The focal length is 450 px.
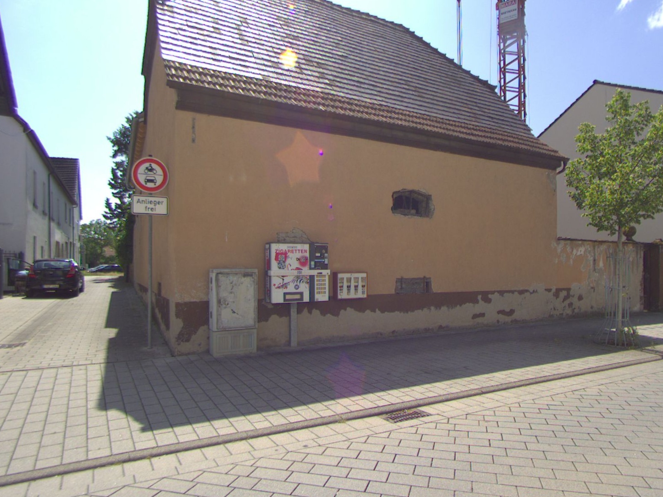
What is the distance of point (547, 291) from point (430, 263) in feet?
13.5

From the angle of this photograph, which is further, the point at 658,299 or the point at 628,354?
the point at 658,299

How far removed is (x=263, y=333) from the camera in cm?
805

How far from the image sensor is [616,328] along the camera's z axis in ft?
27.8

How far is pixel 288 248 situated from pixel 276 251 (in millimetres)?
217

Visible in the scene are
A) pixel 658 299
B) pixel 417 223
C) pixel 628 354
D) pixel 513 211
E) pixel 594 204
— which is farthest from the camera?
pixel 658 299

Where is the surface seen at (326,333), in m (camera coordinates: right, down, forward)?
(-0.11, 1.61, 8.71)

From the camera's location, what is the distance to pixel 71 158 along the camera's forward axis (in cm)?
4518

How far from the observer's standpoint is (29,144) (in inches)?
863

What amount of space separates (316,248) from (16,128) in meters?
19.0

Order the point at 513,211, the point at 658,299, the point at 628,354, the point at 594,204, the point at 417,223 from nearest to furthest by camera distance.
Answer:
the point at 628,354
the point at 594,204
the point at 417,223
the point at 513,211
the point at 658,299

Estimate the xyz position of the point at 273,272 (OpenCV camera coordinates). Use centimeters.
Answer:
(-101, 40, 774)

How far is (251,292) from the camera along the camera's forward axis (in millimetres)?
7663

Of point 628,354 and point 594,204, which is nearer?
point 628,354

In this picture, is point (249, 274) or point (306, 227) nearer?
point (249, 274)

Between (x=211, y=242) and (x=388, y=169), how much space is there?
13.1ft

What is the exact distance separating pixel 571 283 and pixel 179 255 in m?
10.4

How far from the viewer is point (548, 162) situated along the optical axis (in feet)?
38.9

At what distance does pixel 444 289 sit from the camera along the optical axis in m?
10.1

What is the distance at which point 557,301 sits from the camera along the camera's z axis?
39.4ft

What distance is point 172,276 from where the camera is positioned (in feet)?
24.4

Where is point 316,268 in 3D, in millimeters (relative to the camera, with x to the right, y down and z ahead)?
(-271, 360, 8135)

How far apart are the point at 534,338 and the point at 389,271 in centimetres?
308
